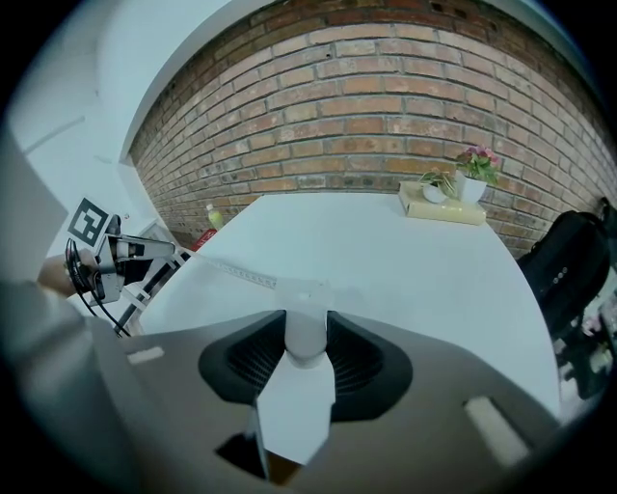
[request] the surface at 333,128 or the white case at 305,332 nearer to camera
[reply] It looks like the white case at 305,332 is nearer.
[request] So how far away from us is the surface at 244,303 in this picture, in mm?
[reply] About 219mm from the camera.
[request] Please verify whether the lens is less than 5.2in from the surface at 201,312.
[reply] No.
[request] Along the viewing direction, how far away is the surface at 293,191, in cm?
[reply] About 55.1cm from the camera.
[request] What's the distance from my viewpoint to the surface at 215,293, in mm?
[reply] Maybe 239mm.
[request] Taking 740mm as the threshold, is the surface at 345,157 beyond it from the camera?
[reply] No.
